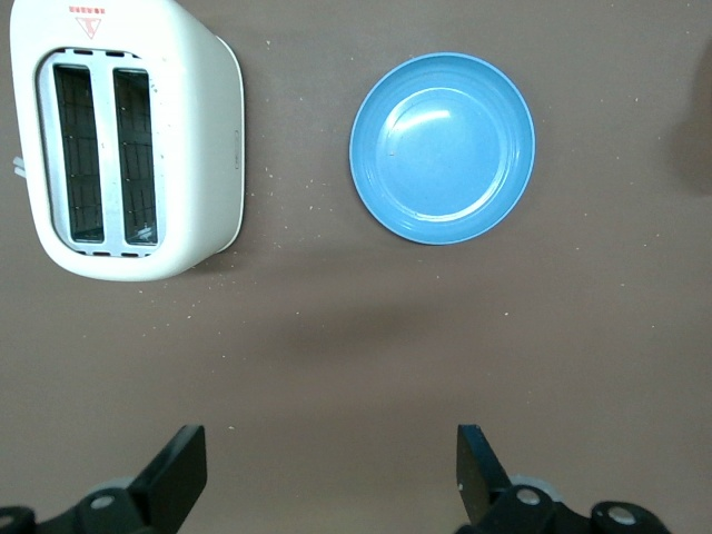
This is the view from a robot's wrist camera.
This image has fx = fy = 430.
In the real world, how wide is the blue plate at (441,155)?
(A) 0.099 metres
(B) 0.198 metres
B
